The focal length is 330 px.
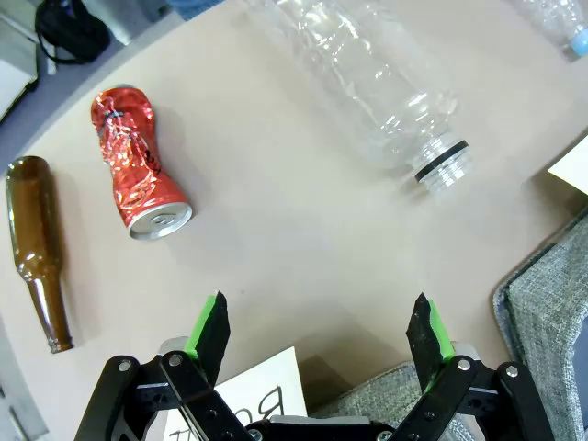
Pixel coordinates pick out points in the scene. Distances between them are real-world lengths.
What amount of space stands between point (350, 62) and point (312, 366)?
0.246 metres

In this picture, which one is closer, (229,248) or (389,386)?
(389,386)

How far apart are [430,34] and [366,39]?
60mm

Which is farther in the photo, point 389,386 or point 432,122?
point 432,122

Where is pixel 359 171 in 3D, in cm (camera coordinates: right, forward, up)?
(4.9, 24.4, 4.1)

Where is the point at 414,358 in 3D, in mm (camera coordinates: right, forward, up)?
(50, 124, -55)

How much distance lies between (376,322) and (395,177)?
107 mm

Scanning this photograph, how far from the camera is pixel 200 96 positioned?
0.895 feet

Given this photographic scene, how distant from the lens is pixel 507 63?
0.232 metres

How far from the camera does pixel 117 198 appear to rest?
0.751 ft

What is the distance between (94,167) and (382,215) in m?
0.270

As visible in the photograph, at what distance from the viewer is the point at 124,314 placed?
0.865 feet

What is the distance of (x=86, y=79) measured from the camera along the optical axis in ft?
4.122

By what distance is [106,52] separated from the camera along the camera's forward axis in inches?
49.15

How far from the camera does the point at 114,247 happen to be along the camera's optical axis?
27.1cm

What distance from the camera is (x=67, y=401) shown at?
10.54 inches
